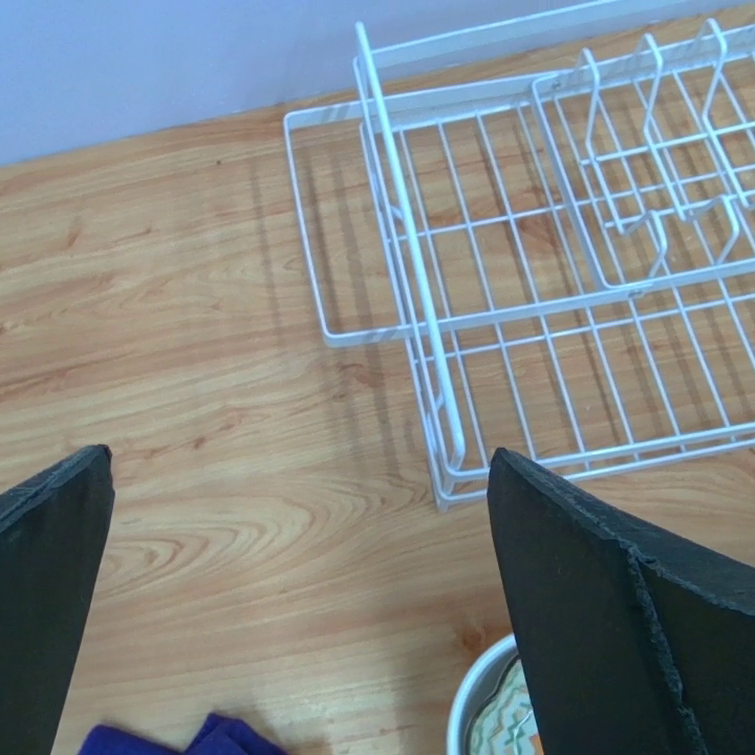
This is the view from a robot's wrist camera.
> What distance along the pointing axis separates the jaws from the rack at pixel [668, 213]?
11.6 inches
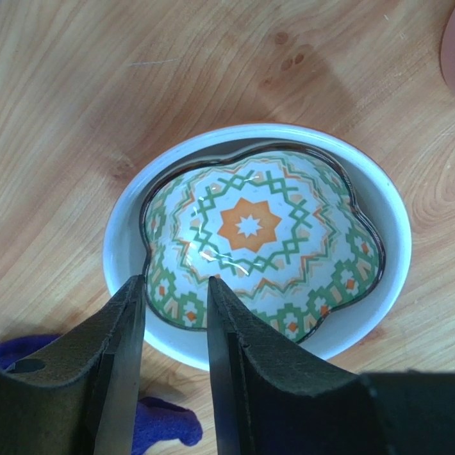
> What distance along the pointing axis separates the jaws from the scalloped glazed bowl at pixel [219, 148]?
1.3 inches
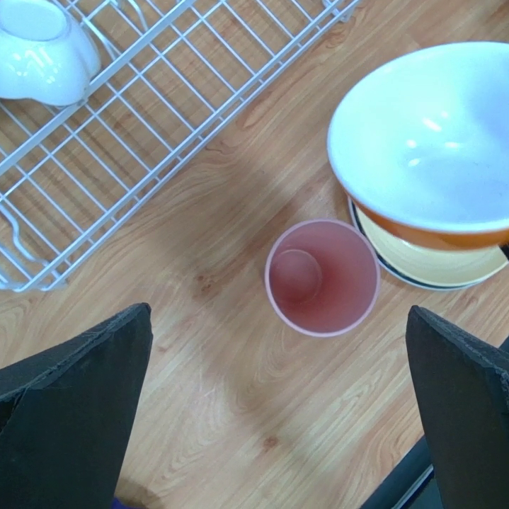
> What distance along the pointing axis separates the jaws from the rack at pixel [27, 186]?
9.7 inches
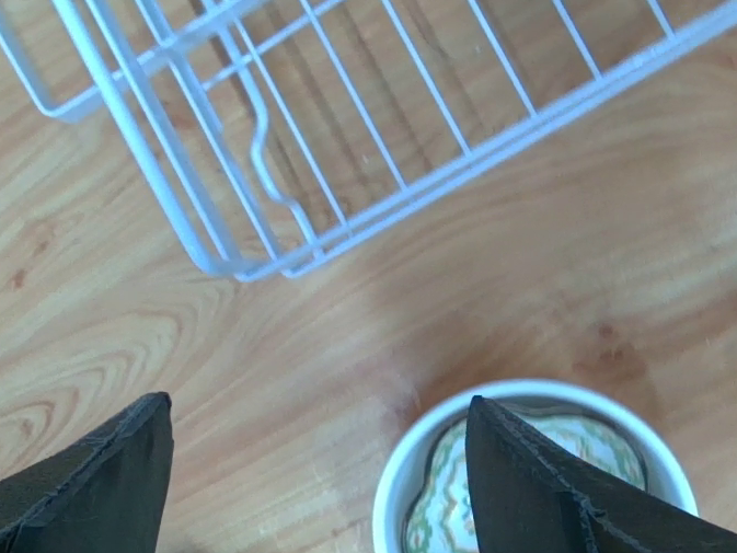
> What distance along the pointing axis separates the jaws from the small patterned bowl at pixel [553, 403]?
2.6 inches
